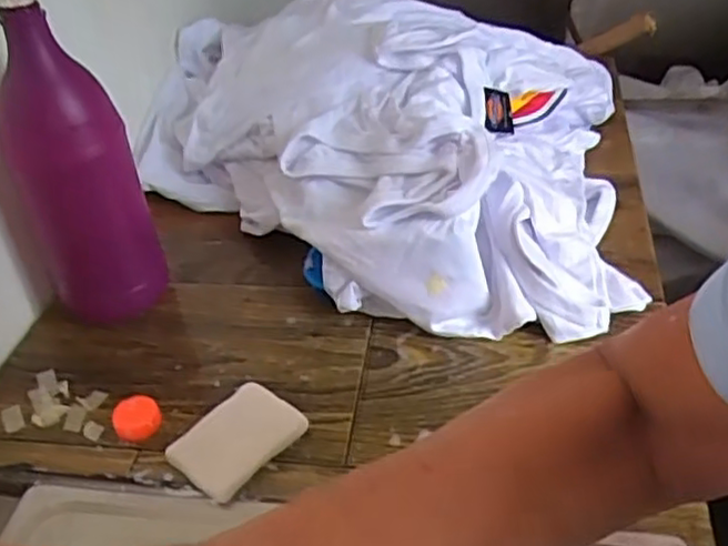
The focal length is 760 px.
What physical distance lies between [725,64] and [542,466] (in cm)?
132.3

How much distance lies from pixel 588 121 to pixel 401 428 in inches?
16.38

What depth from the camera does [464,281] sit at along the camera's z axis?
21.80 inches

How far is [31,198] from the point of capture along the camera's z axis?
1.787ft

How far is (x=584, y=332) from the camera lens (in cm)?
55.1

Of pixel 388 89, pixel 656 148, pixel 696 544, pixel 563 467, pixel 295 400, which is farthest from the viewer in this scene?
pixel 656 148

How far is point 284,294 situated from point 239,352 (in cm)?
7.2

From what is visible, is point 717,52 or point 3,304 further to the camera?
point 717,52

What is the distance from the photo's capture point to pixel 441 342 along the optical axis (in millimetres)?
564

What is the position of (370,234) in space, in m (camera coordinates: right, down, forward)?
(0.004, -0.028, 0.552)

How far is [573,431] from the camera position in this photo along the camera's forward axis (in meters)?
0.307

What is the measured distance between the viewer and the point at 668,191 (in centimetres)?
115.0

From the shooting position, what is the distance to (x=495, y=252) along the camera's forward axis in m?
0.563

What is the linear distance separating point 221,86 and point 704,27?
935 millimetres

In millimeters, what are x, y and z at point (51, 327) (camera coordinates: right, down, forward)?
(-251, 44, 608)

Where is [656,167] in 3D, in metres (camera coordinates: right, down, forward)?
(0.445, -0.161, 1.150)

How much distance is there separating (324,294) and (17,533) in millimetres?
264

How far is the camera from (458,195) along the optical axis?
0.539 metres

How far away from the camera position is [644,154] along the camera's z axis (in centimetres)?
114.9

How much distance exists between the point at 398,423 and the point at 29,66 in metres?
0.336

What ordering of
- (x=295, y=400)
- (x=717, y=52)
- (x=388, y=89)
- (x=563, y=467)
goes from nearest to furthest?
1. (x=563, y=467)
2. (x=295, y=400)
3. (x=388, y=89)
4. (x=717, y=52)

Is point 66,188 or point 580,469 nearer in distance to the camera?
point 580,469

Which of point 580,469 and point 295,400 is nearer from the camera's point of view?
point 580,469
